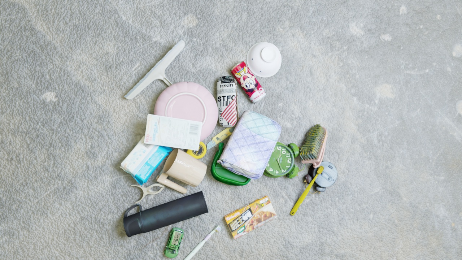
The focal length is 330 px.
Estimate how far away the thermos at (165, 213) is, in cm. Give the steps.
Edge pixels: (123, 223), (205, 200)
Physical span across the line of sight ≈ 25.3 cm
Span in the image = √((205 - 123)² + (223 - 200)²) = 85 px
Distance = focal length · physical span / span in the image = 330 · 25.3 / 85 = 98.2 cm
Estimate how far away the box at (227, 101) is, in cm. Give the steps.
Edge pixels: (226, 75), (228, 127)
Physical span across the line of sight ≈ 16.3 cm
Span in the image = √((228 - 226)² + (127 - 75)²) = 52 px
Distance = focal length · physical span / span in the image = 330 · 16.3 / 52 = 103.4 cm
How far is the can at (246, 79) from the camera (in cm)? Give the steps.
Edge pixels: (236, 64), (260, 100)
Physical span across the line of sight ≈ 13.5 cm
Span in the image = √((260 - 236)² + (100 - 64)²) = 43 px
Distance = focal length · physical span / span in the image = 330 · 13.5 / 43 = 103.6 cm
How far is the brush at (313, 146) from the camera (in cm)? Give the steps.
Edge pixels: (319, 124), (303, 163)
Physical span across the line of sight ≈ 13.4 cm
Span in the image = √((319 - 303)² + (163 - 124)²) = 42 px
Distance = focal length · physical span / span in the image = 330 · 13.4 / 42 = 105.3 cm
